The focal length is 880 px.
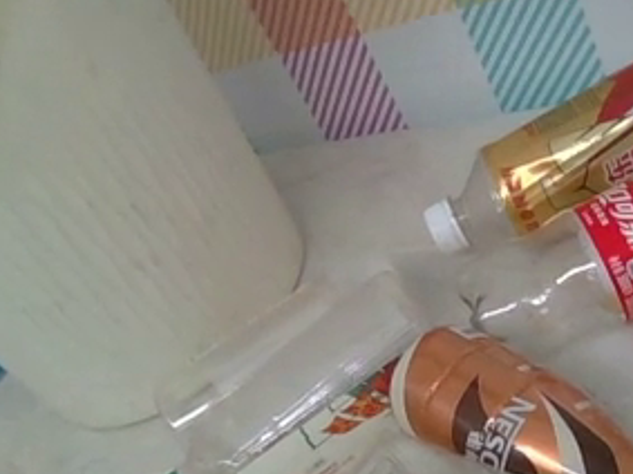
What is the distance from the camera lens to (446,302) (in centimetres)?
42.9

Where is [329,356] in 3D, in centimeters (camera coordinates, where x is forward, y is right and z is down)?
(42.4, 0.7, 5.8)

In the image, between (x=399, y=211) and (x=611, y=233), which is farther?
(x=399, y=211)

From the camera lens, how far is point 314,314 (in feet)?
1.563

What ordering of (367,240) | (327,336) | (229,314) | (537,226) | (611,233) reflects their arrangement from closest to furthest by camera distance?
(611,233), (327,336), (537,226), (229,314), (367,240)

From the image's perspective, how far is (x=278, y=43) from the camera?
29.05 inches

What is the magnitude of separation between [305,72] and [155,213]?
0.894 ft

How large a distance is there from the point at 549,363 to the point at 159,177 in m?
0.241

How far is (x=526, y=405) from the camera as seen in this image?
1.119ft

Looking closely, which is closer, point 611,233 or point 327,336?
point 611,233

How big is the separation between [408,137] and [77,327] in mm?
304

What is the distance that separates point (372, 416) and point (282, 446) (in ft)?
0.148

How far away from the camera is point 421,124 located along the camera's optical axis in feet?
2.363

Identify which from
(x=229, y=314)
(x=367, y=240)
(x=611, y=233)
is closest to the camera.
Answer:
(x=611, y=233)

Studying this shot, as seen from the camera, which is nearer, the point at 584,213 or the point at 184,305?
the point at 584,213

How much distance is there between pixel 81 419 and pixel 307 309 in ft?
0.677

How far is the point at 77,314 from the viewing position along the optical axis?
0.518 m

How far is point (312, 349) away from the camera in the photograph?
0.436 m

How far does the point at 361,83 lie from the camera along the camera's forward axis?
72.0 centimetres

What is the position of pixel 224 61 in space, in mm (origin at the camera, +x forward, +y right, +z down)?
(781, -77, -148)

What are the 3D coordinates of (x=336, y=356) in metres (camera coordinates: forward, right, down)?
(0.422, 0.010, 0.058)

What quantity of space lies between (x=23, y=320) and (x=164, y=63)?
17.0 centimetres

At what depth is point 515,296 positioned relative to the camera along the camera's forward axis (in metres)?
0.414
